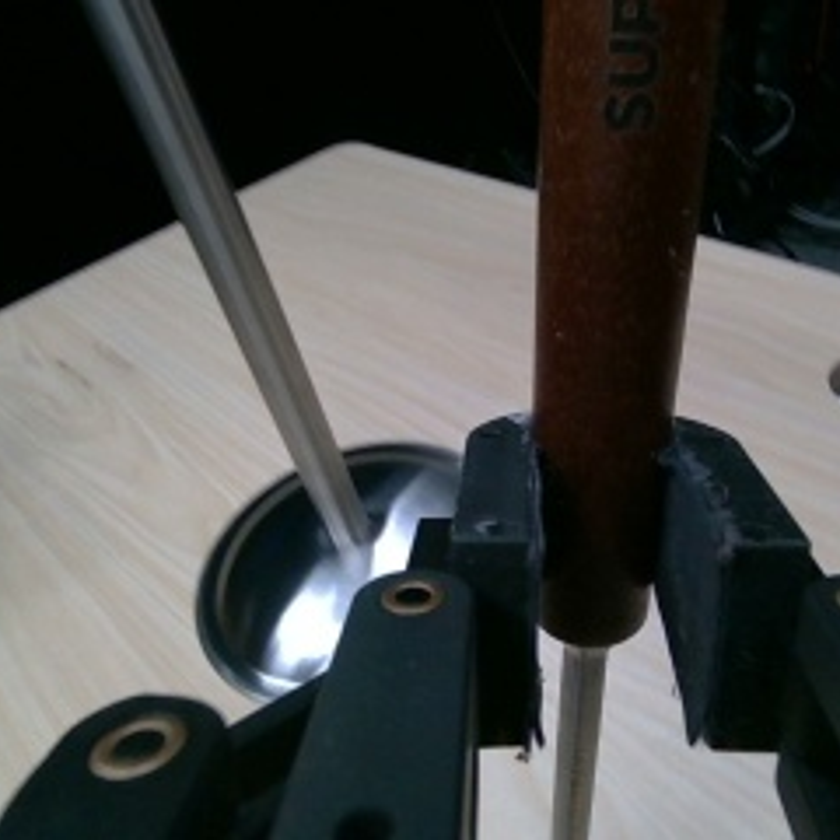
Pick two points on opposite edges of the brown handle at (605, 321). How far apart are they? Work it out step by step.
Real size ≈ 1.6 cm
Edges: (538, 320), (681, 324)
Size in the image = √((681 - 538)² + (324 - 320)²) = 143 px
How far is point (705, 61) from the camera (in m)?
0.073
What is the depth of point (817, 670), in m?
0.066
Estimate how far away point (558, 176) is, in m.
0.079
